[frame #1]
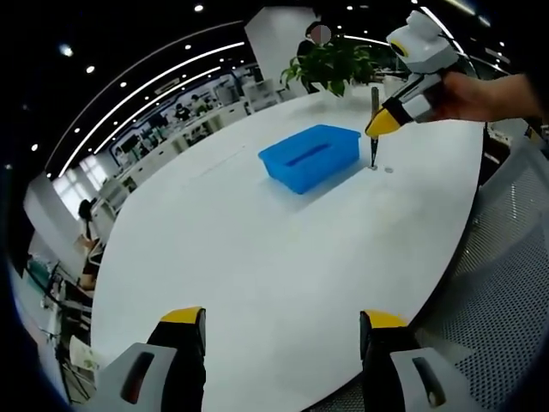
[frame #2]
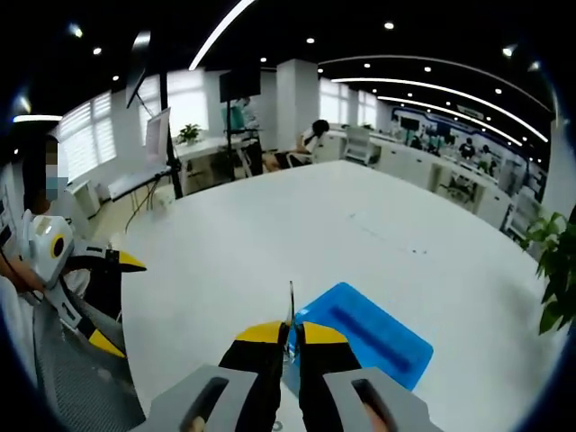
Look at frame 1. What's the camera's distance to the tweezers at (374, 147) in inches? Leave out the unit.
8.4
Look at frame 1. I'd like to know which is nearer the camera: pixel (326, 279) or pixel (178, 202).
pixel (326, 279)
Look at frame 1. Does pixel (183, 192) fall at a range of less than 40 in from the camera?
yes
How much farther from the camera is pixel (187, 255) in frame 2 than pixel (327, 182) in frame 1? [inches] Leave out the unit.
2.9
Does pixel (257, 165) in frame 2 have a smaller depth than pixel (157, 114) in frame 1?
yes
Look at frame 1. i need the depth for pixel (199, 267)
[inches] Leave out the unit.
9.7
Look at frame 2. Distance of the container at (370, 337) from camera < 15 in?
yes
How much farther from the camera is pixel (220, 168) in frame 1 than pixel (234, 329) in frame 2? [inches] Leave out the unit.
9.3
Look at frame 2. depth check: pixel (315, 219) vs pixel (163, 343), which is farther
pixel (315, 219)
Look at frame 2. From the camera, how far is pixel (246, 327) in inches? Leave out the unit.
9.5
